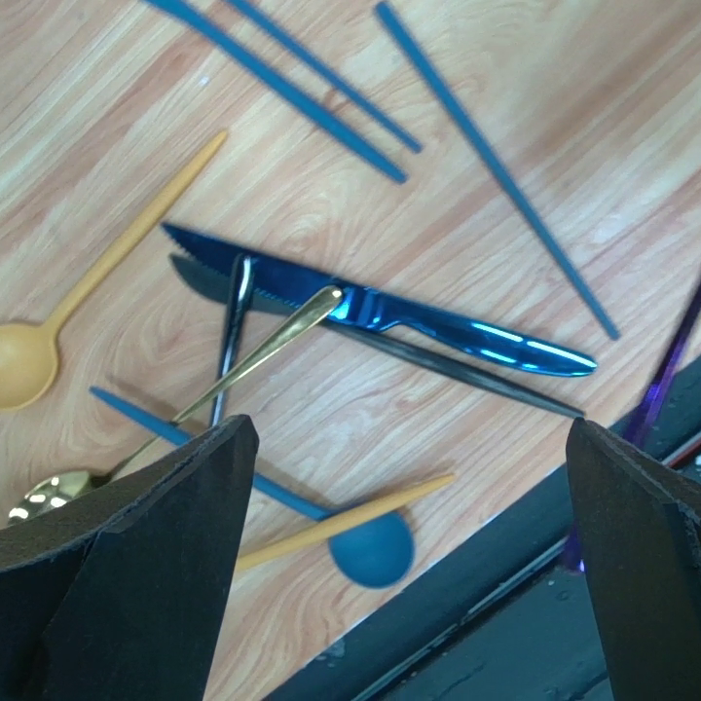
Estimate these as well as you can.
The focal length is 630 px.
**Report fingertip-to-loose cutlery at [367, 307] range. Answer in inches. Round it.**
Approx. 6 inches.

